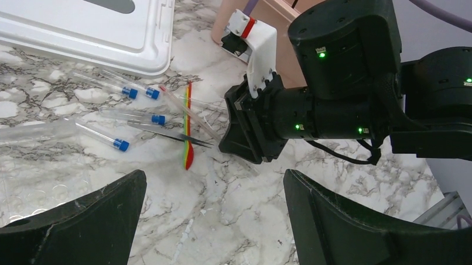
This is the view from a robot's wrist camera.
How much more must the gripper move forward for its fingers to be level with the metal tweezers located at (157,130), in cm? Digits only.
16.1

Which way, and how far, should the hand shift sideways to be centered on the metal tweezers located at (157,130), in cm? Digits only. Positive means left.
9.0

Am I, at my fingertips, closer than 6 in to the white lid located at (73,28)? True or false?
false

